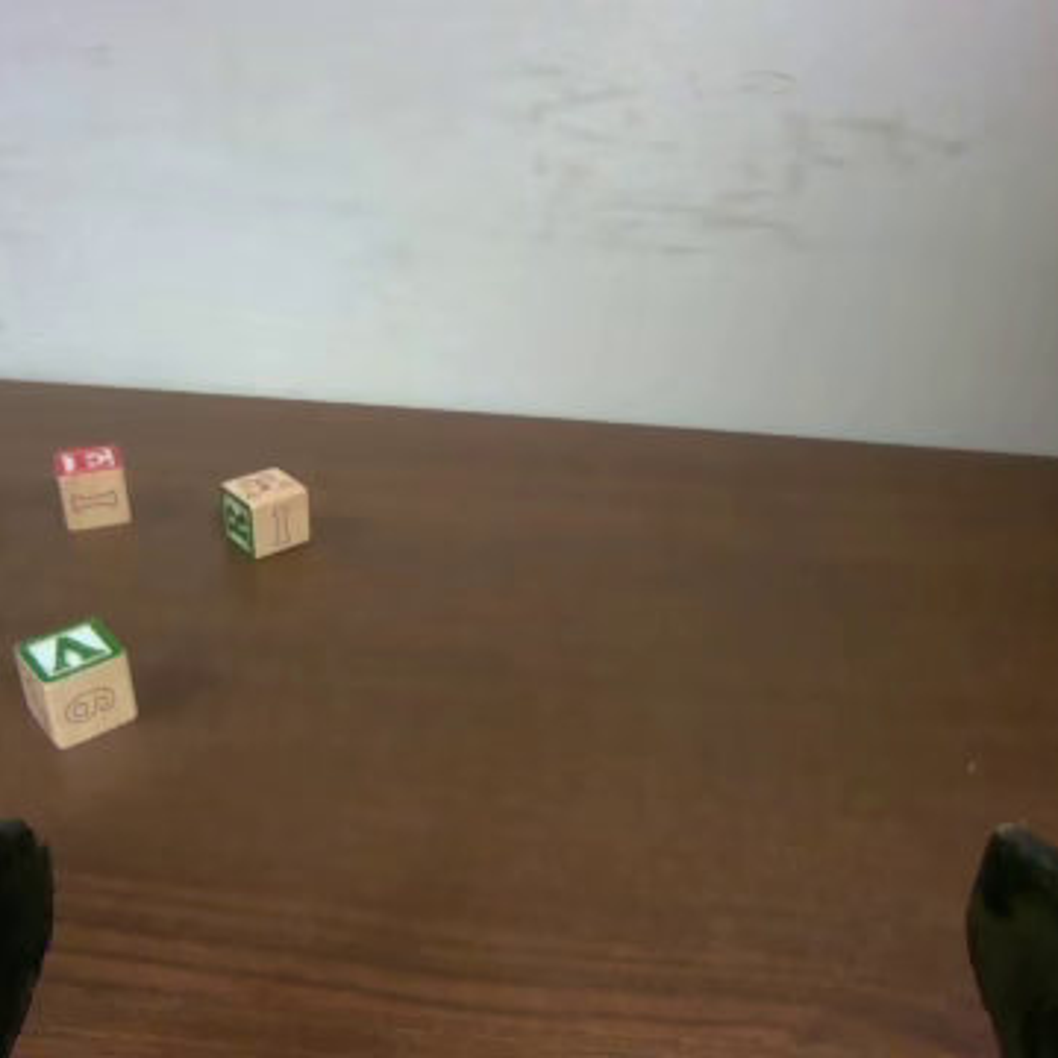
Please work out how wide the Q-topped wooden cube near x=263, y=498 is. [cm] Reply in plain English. For the Q-topped wooden cube near x=263, y=498, the width is 4 centimetres.
